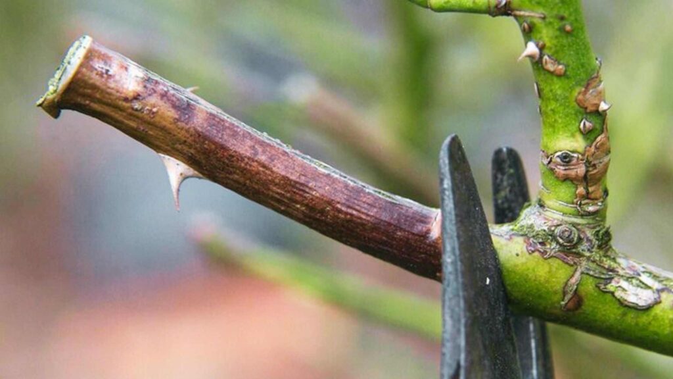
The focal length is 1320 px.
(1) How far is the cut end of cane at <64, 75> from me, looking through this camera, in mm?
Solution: 228 millimetres
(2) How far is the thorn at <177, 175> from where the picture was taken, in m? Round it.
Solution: 0.24 metres
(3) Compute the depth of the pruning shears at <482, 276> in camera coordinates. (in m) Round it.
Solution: 0.23 metres
